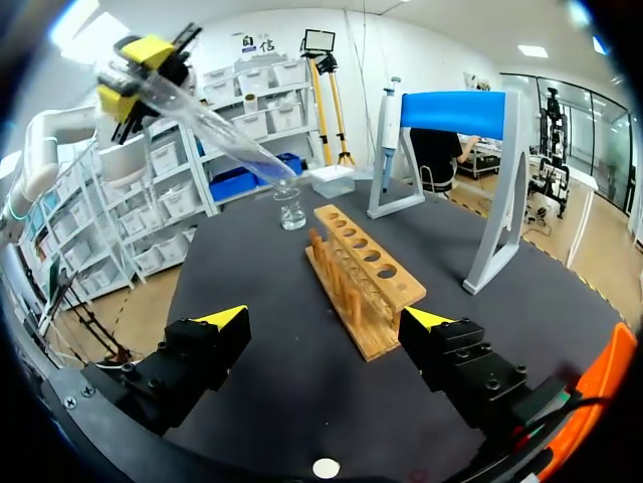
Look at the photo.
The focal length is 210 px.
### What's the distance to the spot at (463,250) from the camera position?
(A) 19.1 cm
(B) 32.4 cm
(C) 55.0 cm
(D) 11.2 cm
(B)

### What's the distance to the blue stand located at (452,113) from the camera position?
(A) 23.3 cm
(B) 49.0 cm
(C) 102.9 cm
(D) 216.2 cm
(A)

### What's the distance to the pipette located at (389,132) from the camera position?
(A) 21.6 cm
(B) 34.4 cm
(B)

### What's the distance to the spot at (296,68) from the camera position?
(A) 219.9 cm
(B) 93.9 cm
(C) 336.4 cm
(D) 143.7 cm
(D)

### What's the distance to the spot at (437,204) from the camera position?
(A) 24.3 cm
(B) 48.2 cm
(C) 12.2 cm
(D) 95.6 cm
(B)

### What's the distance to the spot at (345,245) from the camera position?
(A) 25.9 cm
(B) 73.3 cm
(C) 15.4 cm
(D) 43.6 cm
(A)

